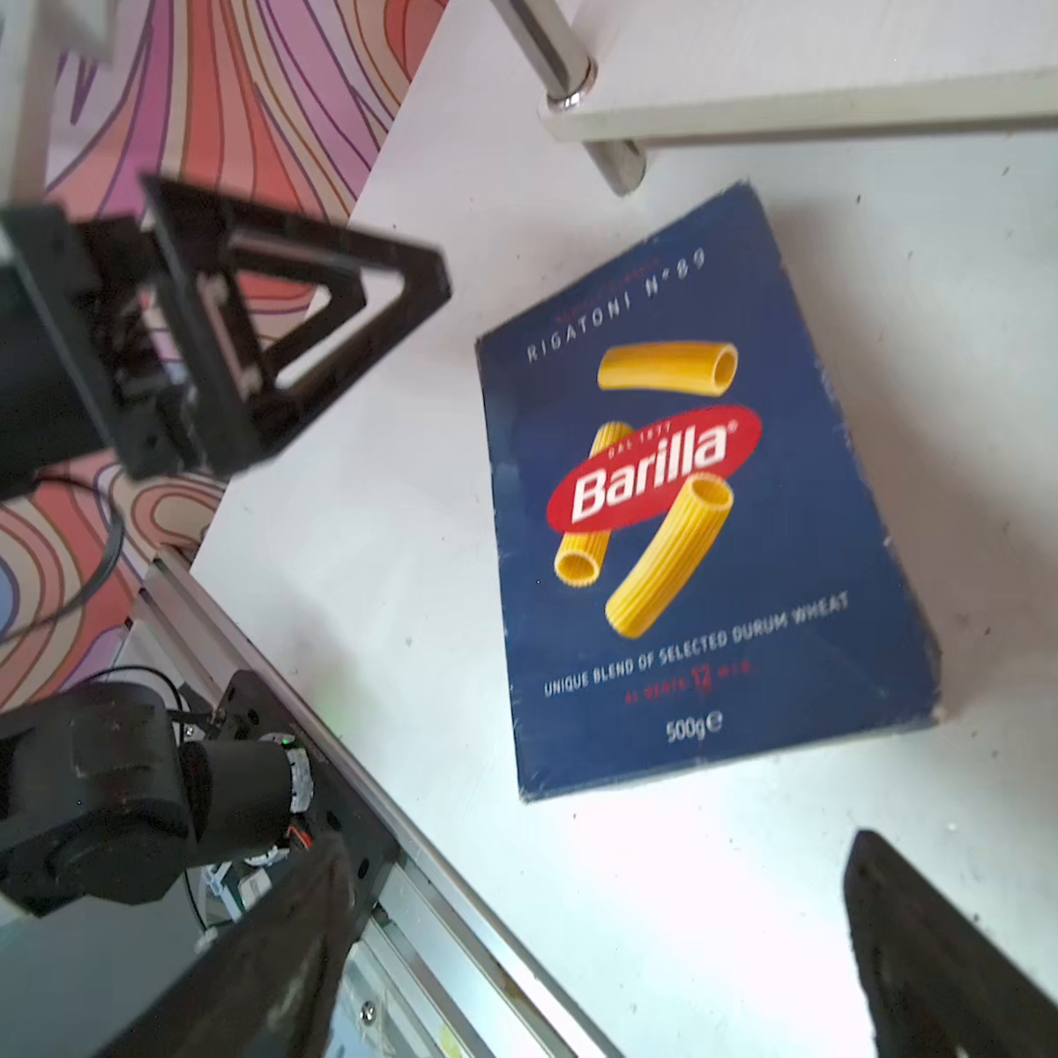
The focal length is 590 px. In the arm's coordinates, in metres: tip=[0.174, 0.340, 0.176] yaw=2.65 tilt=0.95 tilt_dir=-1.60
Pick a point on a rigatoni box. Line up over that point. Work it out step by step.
Rigatoni box: at (711, 614)
Spot straight below the gripper: (806, 801)
Error right in the picture ~ -0.007 m
Error up in the picture ~ 0.056 m
Picture right, in the arm's axes = (cos(yaw), sin(yaw)) = (cos(2.65), sin(2.65)) = (-0.882, 0.472)
Picture up, in the arm's axes = (-sin(yaw), cos(yaw)) = (-0.472, -0.882)
Move = error right * picture right + error up * picture up = -0.007 * (-0.882, 0.472) + 0.056 * (-0.472, -0.882) = (-0.020, -0.053) m
Target = tip + move = (0.174, 0.340) + (-0.020, -0.053) = (0.154, 0.287) m
Distance to move = sqrt((-0.020)**2 + (-0.053)**2) = 0.057 m
Lined up before moving (within 0.02 m)? 0.057 >= 0.02, so no
